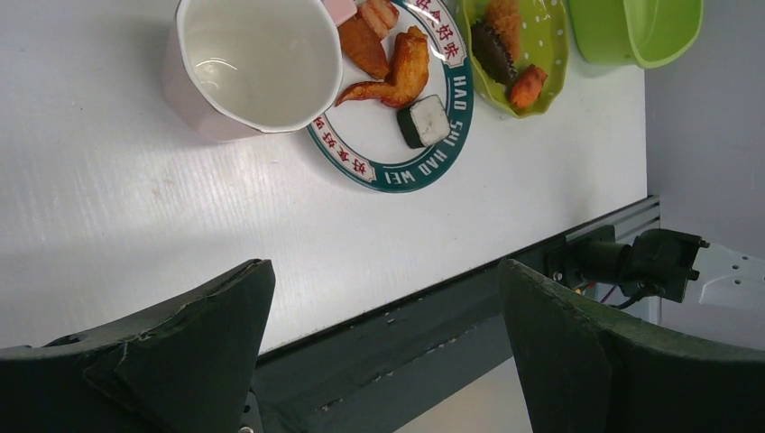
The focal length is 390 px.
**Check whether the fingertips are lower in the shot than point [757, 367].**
No.

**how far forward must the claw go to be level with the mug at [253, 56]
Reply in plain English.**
The remaining forward travel before the fingers are even with the mug at [253, 56] is 16.6 cm.

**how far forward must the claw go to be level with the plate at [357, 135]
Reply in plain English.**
The remaining forward travel before the fingers are even with the plate at [357, 135] is 20.3 cm.

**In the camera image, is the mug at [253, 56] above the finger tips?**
Yes.

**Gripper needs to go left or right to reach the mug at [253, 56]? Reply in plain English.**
Relative to the gripper, the mug at [253, 56] is on the left.

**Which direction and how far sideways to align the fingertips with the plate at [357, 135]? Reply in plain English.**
The arm's lateral step to align the jaws with the plate at [357, 135] is 2.7 cm left.

